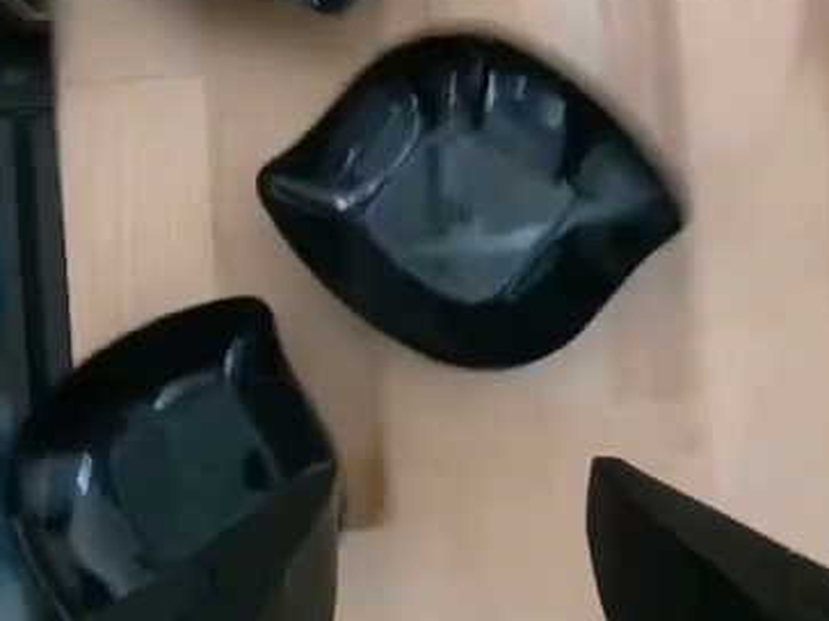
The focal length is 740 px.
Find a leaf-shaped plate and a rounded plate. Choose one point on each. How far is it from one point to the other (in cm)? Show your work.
Leaf-shaped plate: at (467, 199), depth ≈ 18.8 cm
Rounded plate: at (167, 462), depth ≈ 19.6 cm
Difference in the image plane ≈ 10.4 cm
Depth difference = 19.6 - 18.8 = 0.8 cm
Straight-line distance = √(difference in the image plane² + depth difference²) = √(10.4² + 0.8²) = 10.4 cm
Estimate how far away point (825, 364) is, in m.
0.211
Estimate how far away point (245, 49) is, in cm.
21.4
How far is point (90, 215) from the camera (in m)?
0.215
